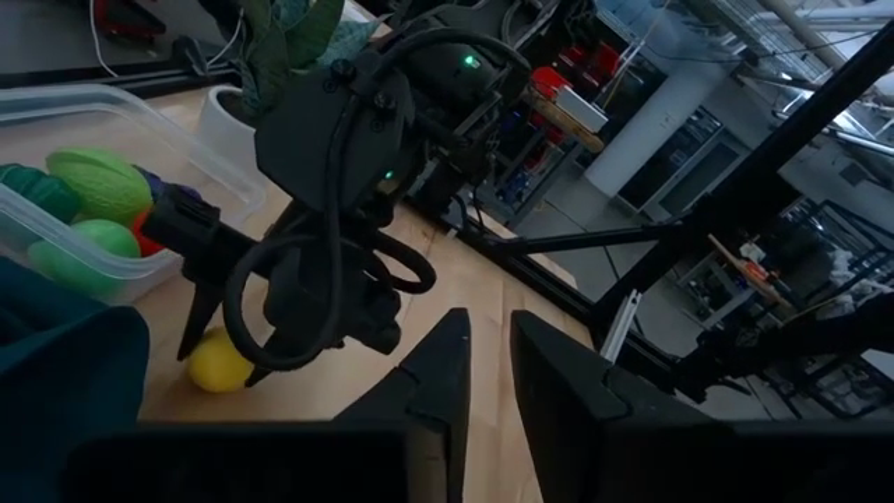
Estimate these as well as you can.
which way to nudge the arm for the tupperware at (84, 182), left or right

left

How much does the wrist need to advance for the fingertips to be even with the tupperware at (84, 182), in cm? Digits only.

23.4

